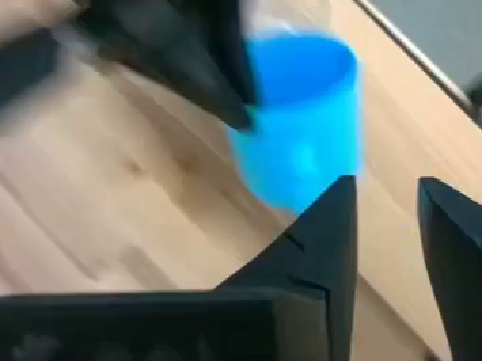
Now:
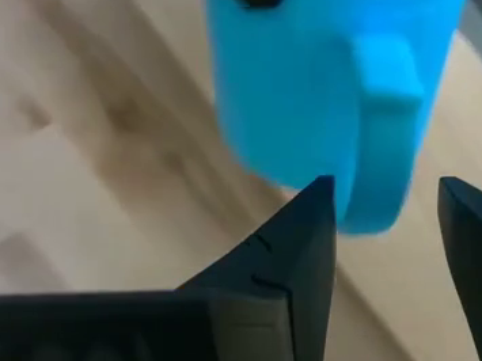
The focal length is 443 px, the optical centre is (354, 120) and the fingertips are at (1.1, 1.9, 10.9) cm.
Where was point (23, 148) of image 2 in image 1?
[129, 190]
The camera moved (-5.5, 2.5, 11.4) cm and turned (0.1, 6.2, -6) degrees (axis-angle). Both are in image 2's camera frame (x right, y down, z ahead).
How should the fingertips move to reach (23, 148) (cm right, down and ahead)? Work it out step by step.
Match in image 1: (129, 190)
Lens distortion: small
Corrected for the turn = (129, 190) rotated by (-0.1, -6.2, 6) degrees = (58, 167)
Parallax in x = 58 - 23 = 35 px
Pixels from centre = 58 - 354 = -296 px
Depth = (focal length * move right - pixels from centre * move ahead) / parallax = (443 * (-5.5) - (-296) * 11.4) / 35 = (-2436.5 - (-3374.4)) / 35 = 937.9 / 35 = 26.8 cm
Right of the camera ≈ -20.3 cm
Down from the camera ≈ 1.7 cm
From the fingertips = (right, down, depth) - fingertips = (-20.3, 1.7, 26.8) - (1.1, 1.9, 10.9) = (-21.4, -0.2, 15.9) cm
Between the fingers? no
